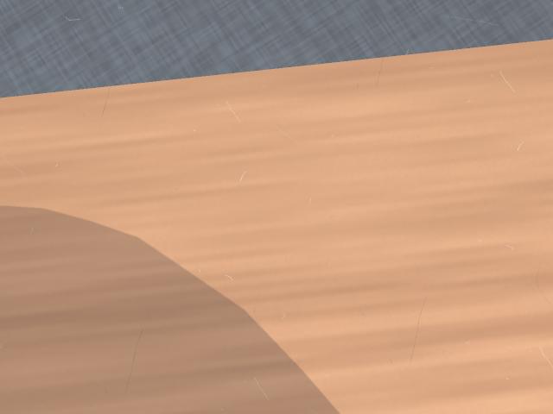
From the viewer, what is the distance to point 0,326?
0.211 metres

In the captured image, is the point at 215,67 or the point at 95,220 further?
the point at 215,67

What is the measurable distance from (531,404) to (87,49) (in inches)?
15.56

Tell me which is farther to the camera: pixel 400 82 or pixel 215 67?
pixel 215 67

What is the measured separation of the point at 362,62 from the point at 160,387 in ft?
0.240

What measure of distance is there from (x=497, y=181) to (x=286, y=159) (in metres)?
0.040

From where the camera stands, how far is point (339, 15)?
1.837 ft

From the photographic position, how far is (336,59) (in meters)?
0.556

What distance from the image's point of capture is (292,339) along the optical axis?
0.690 feet

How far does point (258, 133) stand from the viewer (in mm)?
217

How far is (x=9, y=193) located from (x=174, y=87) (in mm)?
38

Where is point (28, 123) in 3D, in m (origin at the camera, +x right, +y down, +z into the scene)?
(-0.048, -0.016, 0.218)

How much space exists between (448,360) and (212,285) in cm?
4.6

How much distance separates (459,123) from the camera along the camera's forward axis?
0.216m

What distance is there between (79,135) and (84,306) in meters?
0.033

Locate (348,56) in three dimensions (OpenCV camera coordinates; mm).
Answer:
(36, -74, 557)

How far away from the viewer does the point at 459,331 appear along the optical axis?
0.210 m

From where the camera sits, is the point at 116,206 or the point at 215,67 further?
the point at 215,67

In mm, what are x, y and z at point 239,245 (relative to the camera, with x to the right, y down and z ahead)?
(-7, 7, 213)

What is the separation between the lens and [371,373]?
20.9cm

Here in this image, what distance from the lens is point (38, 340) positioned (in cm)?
21.1
